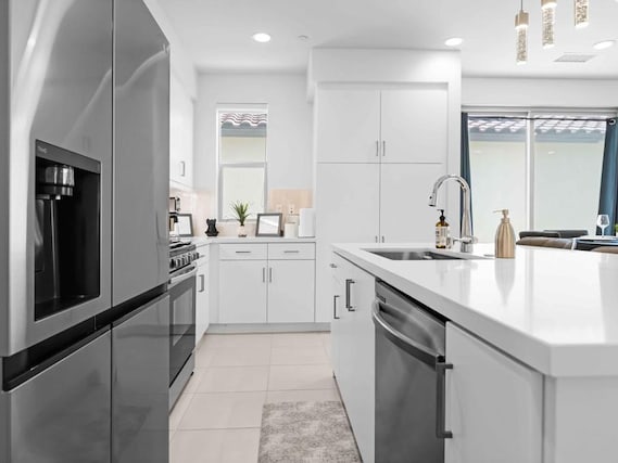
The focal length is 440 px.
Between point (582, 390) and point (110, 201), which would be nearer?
point (582, 390)

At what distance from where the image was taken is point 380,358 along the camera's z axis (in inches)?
52.2

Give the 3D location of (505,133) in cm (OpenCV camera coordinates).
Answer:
(235, -117, 524)

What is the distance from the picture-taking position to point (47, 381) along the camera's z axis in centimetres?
64

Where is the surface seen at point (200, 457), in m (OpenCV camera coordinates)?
(-0.47, 0.99, 1.90)

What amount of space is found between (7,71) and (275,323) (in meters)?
3.79

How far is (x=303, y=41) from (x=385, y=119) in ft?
3.43

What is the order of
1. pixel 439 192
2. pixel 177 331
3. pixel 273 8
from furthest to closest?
pixel 439 192, pixel 273 8, pixel 177 331

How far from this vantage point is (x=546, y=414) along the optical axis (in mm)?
458

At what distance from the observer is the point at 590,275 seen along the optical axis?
3.38 feet

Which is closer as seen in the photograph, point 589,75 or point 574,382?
point 574,382

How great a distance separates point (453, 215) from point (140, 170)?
3.73 meters

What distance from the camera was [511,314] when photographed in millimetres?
580

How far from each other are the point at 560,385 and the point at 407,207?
12.8 ft

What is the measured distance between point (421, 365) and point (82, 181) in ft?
2.52

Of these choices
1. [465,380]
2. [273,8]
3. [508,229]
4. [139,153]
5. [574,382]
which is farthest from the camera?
[273,8]

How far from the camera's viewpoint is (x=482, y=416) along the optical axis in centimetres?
59

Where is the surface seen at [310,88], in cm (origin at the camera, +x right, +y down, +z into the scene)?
(1, -144, 437)

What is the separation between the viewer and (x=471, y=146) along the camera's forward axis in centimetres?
526

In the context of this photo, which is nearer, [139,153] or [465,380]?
[465,380]

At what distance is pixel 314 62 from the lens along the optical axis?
162 inches

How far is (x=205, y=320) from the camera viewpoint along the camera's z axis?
12.6 feet

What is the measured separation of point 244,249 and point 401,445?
129 inches
